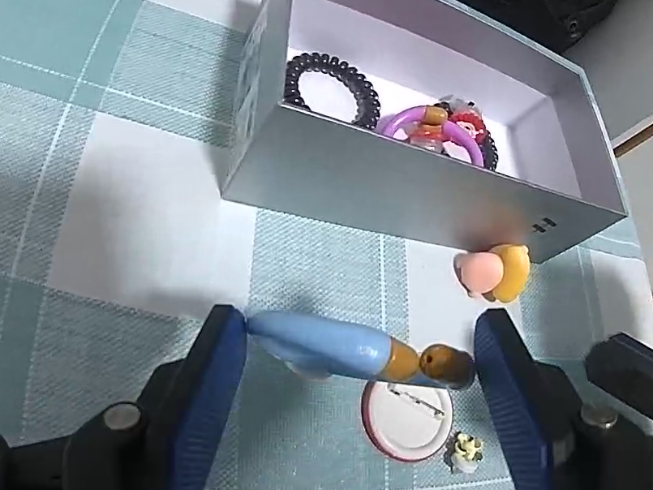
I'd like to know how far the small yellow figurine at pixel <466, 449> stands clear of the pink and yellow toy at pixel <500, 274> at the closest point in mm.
67
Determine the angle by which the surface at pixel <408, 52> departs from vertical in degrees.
6
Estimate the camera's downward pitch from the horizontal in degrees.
56
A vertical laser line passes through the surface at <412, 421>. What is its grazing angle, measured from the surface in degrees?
89
